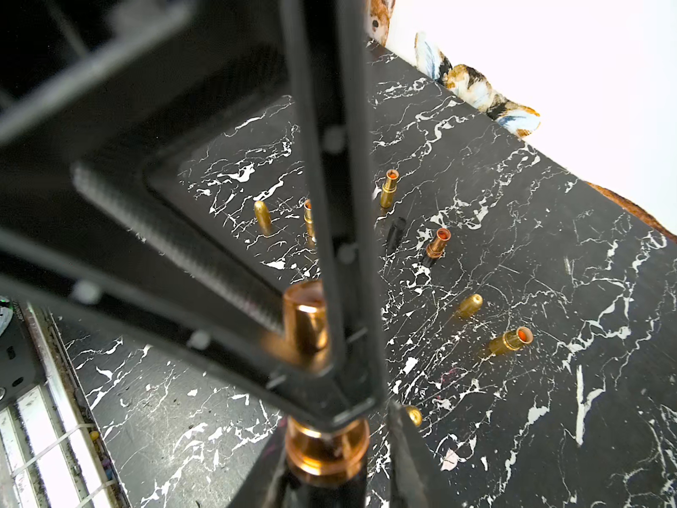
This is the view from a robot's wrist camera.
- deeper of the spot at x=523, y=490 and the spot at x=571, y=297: spot at x=571, y=297
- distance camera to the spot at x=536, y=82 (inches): 18.4
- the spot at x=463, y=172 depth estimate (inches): 18.2
